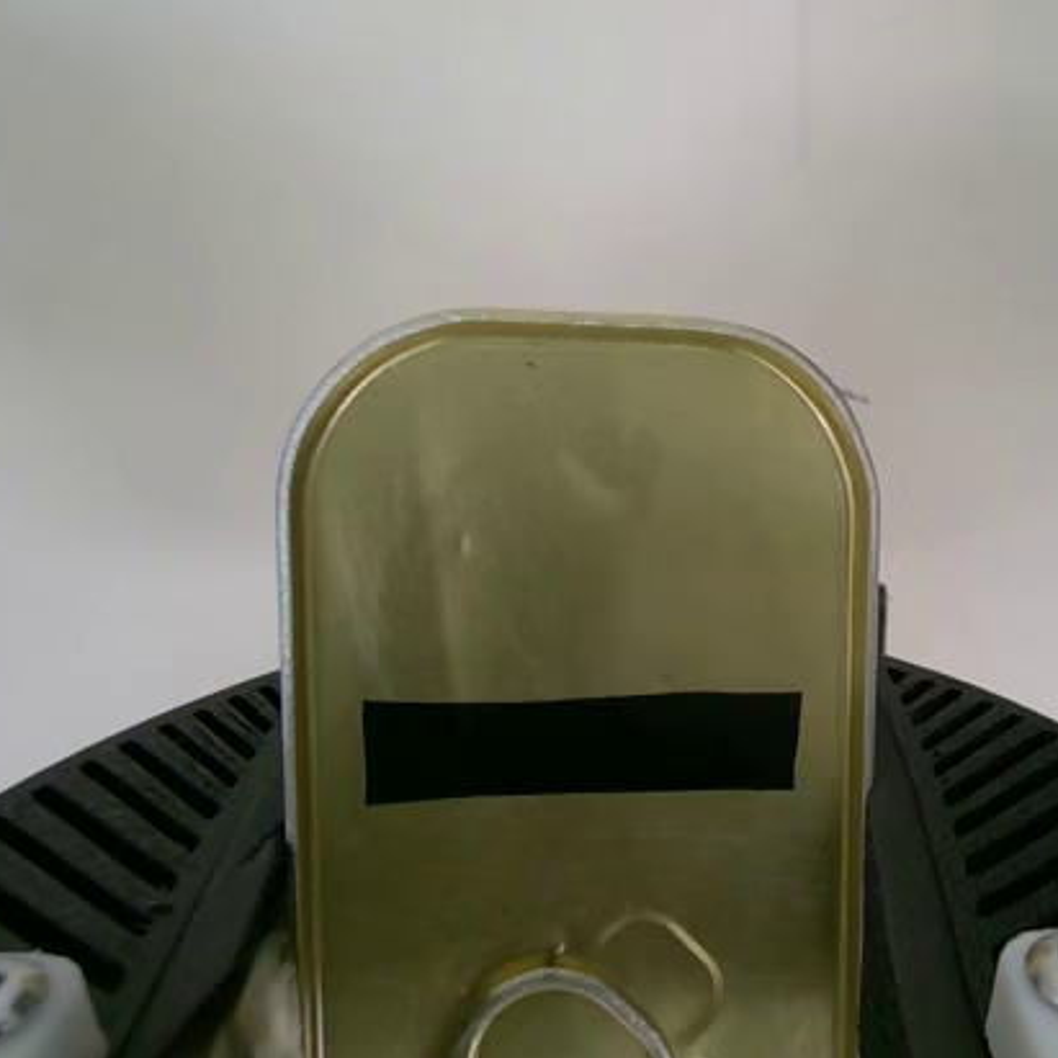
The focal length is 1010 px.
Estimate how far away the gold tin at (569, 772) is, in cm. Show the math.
Physical span ≈ 5.7 cm
Edges: (287, 772), (871, 772)
Apparent span = 871 − 287 = 584 px
Depth = focal length × physical span ÷ apparent span = 1010 × 5.7 ÷ 584 = 9.9 cm
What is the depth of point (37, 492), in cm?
24.9
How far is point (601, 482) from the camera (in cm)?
9.9
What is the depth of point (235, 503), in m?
0.26
